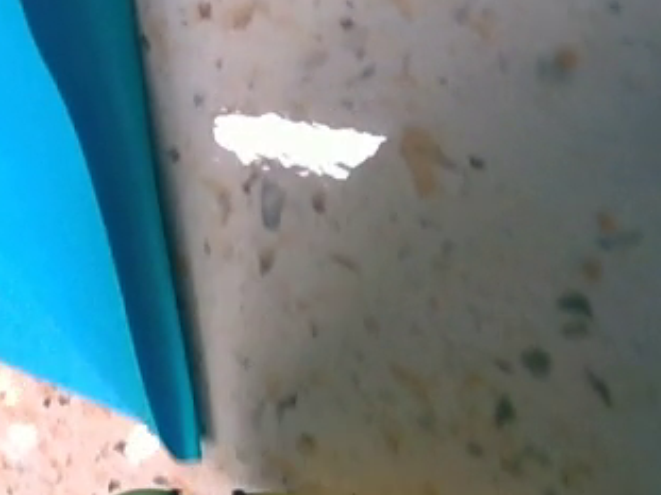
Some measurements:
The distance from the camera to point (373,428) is 8.8 cm.
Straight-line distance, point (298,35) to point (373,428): 4.1 cm.
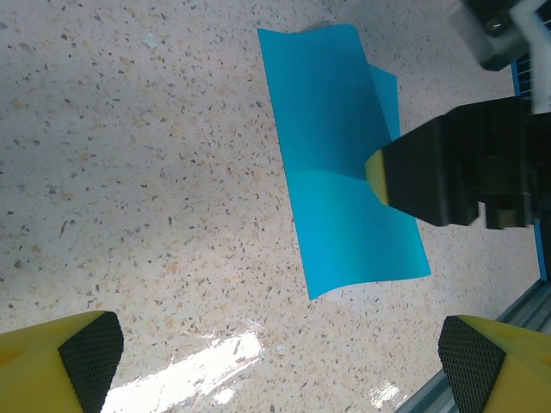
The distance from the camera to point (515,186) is 15.2 cm.
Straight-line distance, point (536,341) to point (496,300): 45.8 cm.
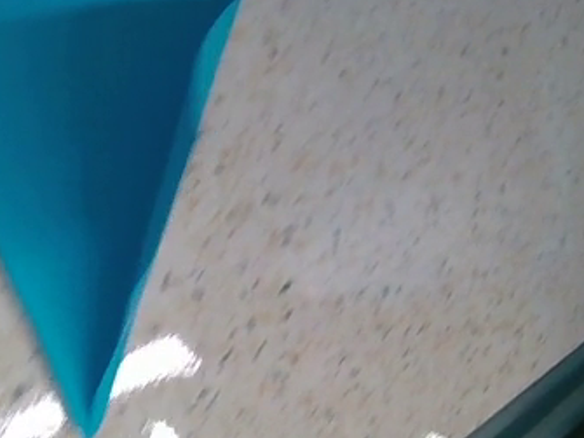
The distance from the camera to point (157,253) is 18.6 cm.
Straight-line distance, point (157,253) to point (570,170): 23.2 cm.
